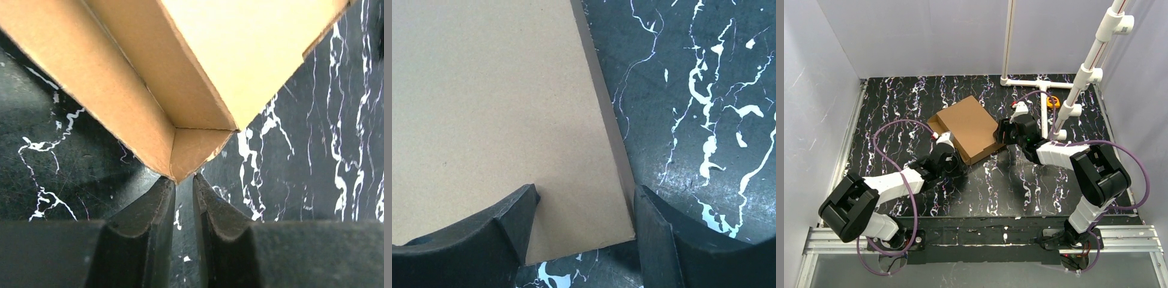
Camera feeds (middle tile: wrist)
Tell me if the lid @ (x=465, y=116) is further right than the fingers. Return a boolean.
False

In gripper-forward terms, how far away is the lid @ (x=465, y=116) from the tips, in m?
0.055 m

